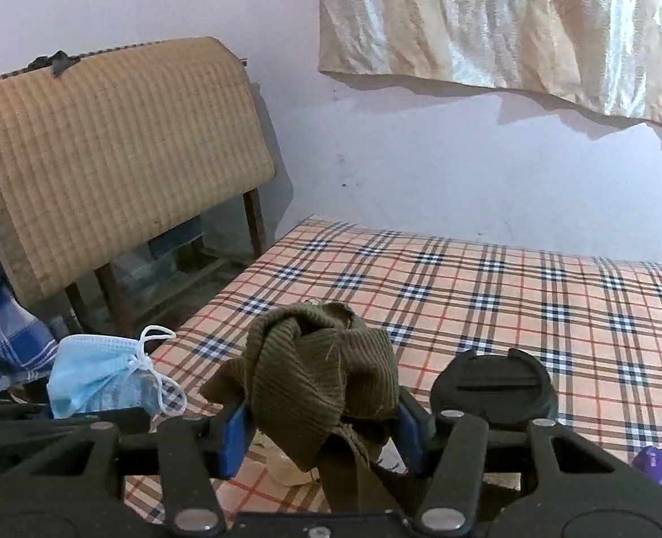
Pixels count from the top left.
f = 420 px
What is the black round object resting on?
It is resting on the plaid fabric.
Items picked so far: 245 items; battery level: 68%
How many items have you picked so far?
245 items
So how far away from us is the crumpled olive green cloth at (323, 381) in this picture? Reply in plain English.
From where the picture was taken, the crumpled olive green cloth at (323, 381) is about 11.2 centimetres away.
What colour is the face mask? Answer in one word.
Blue
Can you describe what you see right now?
I see my gripper at a crumpled cloth over a plaid-covered surface, with a face mask, a black round object, a woven mat and a curtain around it.
